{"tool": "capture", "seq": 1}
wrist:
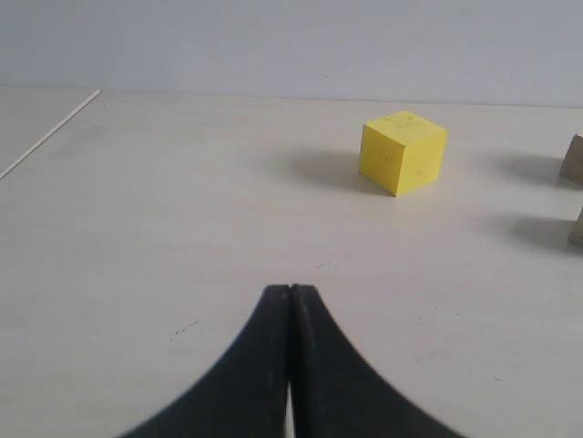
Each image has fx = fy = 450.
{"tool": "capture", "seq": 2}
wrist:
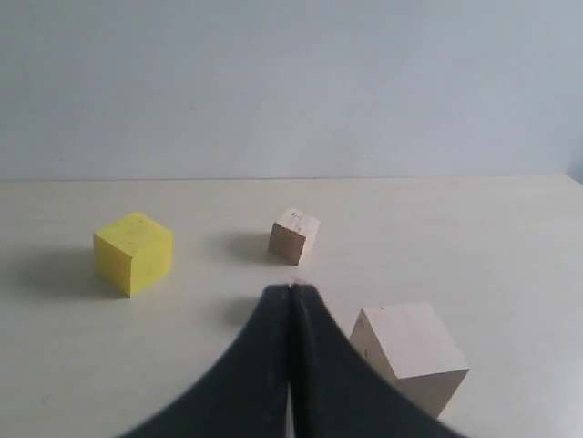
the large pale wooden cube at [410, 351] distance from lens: 41.3 centimeters
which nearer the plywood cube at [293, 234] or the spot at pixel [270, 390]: The spot at pixel [270, 390]
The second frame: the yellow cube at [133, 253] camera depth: 47.4 centimeters
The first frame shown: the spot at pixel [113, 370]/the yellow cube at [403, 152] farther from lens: The yellow cube at [403, 152]
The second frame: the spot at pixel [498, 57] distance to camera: 76.5 centimeters
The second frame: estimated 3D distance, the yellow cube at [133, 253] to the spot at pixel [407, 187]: 53.6 centimeters
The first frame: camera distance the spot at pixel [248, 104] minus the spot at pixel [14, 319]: 31.4 centimeters
